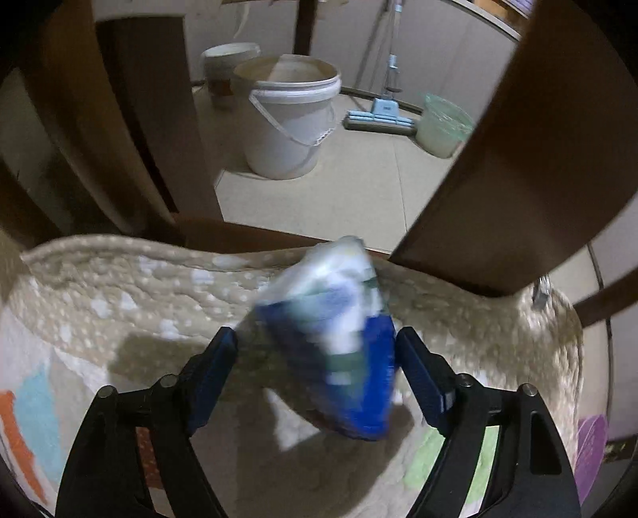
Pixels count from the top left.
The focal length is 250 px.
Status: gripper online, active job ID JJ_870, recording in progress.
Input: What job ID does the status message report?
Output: JJ_870
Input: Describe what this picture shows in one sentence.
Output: Two black gripper fingers close around a blurry blue and white packet over a pale patterned quilted cloth, while white buckets, a mop and a pale green container stand on a tiled floor behind brown furniture parts.
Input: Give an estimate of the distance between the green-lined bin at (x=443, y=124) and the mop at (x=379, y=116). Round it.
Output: Just about 27 cm.
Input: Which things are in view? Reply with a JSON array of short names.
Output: ["black gripper fingers", "blue and white packet", "quilted patterned cloth", "white buckets", "blue and white mop", "pale green container", "brown furniture parts", "tiled floor", "purple object"]
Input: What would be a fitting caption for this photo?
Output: A black gripper holds a blue and white packet above a quilted cloth, with buckets and a mop beyond.
